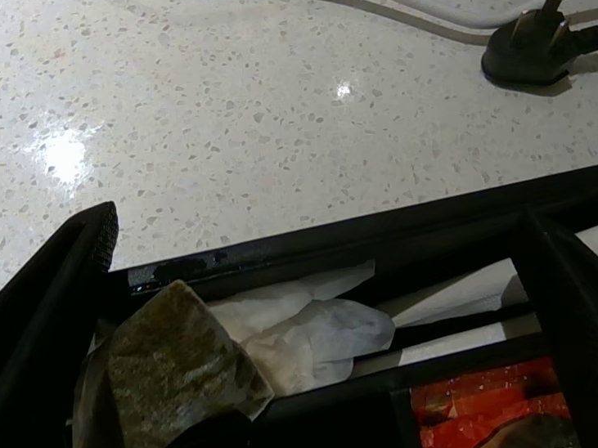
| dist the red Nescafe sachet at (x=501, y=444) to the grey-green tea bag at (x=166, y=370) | 99 mm |
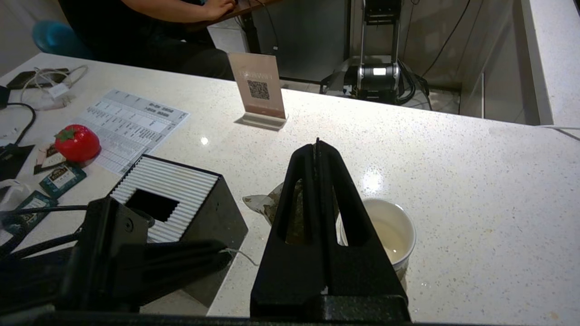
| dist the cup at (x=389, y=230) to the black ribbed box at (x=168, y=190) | 297 mm |
